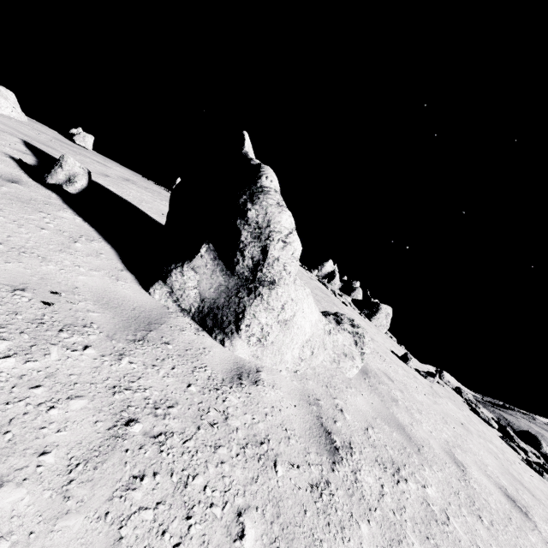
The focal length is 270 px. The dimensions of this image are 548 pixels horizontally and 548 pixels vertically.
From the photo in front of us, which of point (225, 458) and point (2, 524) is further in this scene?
point (225, 458)

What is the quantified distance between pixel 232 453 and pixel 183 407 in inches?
19.1

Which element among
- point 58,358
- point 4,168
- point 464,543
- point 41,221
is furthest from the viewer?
point 4,168

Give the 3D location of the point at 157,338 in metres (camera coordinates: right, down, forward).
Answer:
(-1.13, 0.62, 2.64)

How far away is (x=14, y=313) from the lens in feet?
6.31

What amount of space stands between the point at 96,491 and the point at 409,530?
2475mm

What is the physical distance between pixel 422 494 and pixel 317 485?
1.59 m

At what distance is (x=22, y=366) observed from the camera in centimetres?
162

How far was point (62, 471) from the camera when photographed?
128 centimetres

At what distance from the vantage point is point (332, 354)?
5.13 meters

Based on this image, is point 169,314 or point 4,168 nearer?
point 169,314

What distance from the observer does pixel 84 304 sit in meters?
2.46

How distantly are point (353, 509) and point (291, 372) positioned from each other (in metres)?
1.74

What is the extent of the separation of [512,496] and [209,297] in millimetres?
6073

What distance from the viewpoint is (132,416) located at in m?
1.75

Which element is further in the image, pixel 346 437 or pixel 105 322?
pixel 346 437

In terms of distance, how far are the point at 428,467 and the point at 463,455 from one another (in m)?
2.14

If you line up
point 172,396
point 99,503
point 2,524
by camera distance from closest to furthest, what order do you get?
point 2,524 < point 99,503 < point 172,396

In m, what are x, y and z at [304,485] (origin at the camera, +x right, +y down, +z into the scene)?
(0.23, 1.60, 2.07)

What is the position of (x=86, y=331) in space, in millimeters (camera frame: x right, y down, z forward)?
(-1487, 459, 2178)

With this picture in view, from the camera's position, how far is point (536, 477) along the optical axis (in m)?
7.93

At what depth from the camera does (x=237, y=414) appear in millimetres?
2344

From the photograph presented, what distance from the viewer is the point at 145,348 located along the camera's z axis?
2416 millimetres
